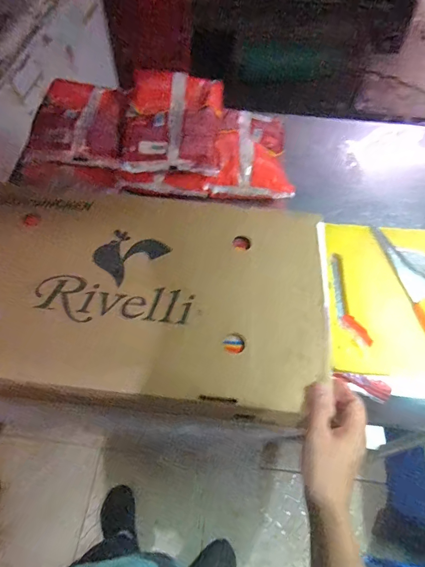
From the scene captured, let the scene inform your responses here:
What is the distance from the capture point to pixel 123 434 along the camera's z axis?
138.7 cm

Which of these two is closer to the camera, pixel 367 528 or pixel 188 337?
pixel 188 337

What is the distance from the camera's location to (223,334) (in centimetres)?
50.3

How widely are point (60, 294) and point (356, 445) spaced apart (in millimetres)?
423

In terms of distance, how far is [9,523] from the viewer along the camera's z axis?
131.3 cm

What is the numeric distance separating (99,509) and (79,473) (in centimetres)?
18.8

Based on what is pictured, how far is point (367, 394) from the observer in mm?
573

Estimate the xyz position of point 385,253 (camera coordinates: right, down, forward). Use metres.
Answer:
(0.331, -0.057, 0.711)

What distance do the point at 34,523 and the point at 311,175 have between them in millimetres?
1511

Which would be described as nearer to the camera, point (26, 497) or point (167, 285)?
point (167, 285)

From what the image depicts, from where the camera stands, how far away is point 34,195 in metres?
0.604

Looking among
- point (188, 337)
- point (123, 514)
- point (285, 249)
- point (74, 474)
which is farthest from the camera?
point (74, 474)

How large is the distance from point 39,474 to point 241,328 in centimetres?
129.3

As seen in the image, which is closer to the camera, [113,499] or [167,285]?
[167,285]

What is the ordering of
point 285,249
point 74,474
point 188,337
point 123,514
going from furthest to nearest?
point 74,474, point 123,514, point 285,249, point 188,337

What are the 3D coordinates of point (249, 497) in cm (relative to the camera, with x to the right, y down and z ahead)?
(13.2, 75.8, 131.5)

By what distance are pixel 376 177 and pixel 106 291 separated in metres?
0.732

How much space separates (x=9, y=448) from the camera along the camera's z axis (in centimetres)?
135.2

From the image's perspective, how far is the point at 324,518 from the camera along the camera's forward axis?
1.234 feet

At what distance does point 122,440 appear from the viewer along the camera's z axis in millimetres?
1380

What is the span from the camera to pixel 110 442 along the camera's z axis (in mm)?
1398

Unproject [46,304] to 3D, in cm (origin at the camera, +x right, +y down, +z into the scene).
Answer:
(-22.7, 2.9, 50.8)

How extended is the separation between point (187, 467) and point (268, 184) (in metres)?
1.068
